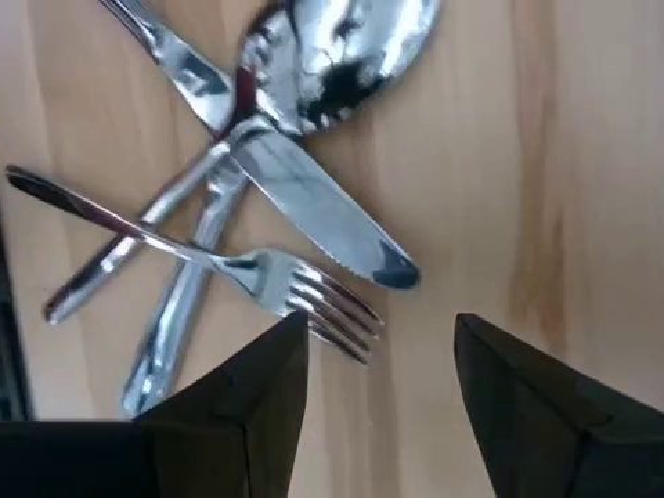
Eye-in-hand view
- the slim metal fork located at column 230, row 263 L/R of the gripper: Left.
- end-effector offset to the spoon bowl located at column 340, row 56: 1.1 cm left, 6.3 cm up, 3.6 cm forward.
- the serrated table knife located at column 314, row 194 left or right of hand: Left.
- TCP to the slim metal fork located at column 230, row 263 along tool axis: 4.6 cm.
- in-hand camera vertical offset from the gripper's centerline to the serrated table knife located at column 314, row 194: 2.5 cm up.
